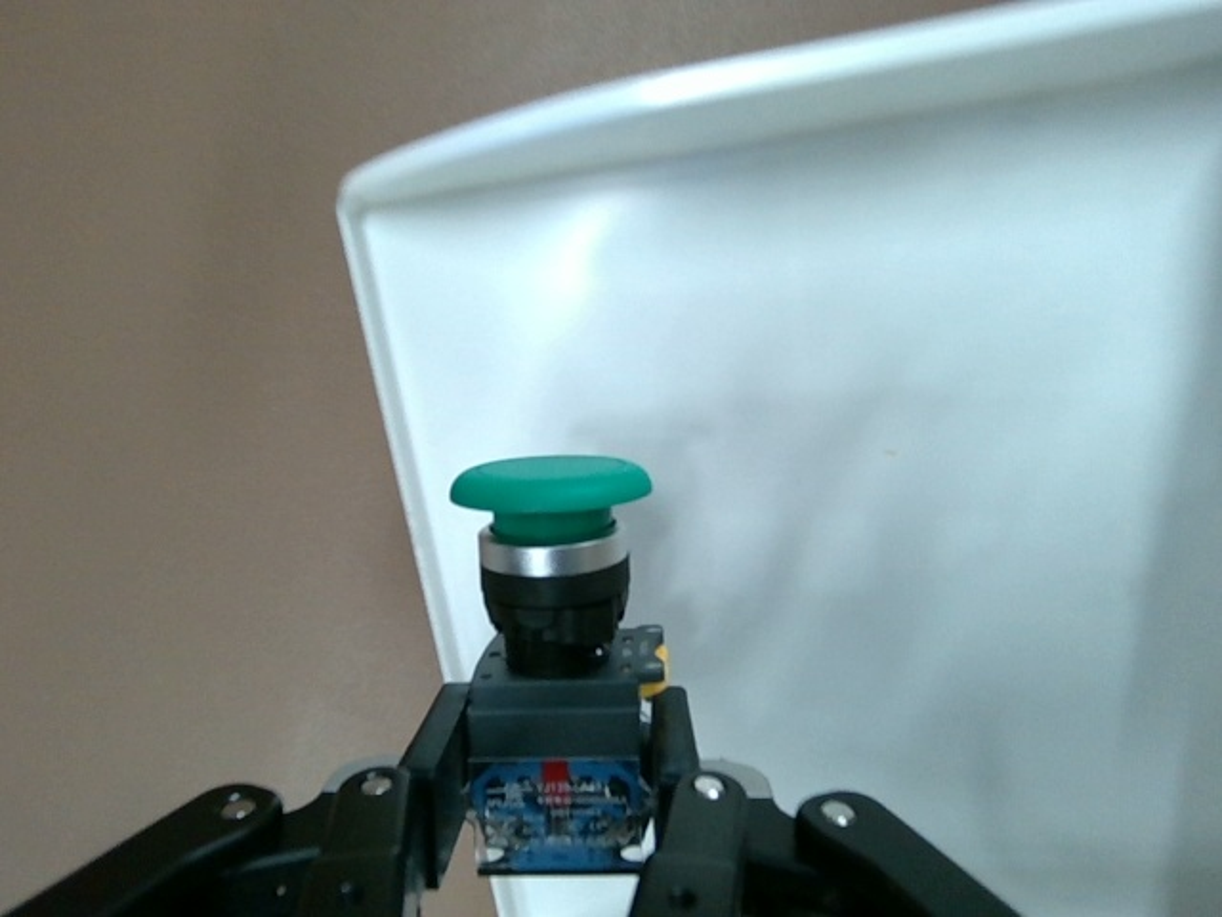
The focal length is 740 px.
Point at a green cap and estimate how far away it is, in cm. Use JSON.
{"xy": [554, 491], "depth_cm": 13.6}
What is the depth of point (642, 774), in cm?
13.7
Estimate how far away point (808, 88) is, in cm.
20.1
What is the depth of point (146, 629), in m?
0.337
